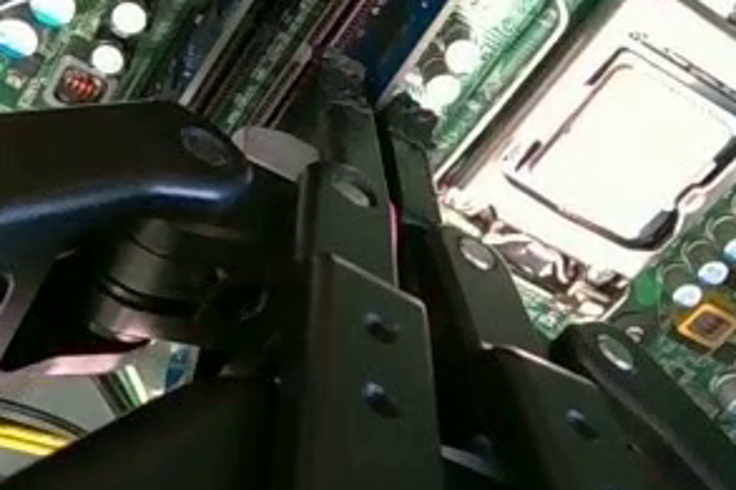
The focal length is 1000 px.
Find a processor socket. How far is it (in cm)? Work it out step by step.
Position in the image: (641, 116)
Endpoints: (523, 236), (735, 24)
Size in the image = sqrt((735 - 523)^2 + (236 - 24)^2) = 300 px
Physical size ≈ 5.5 cm
Distance = focal length * physical size / size in the image = 1000 * 5.5 / 300 = 18.3 cm
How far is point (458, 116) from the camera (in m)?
0.191
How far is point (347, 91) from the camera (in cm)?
15.9
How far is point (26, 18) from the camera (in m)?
0.175
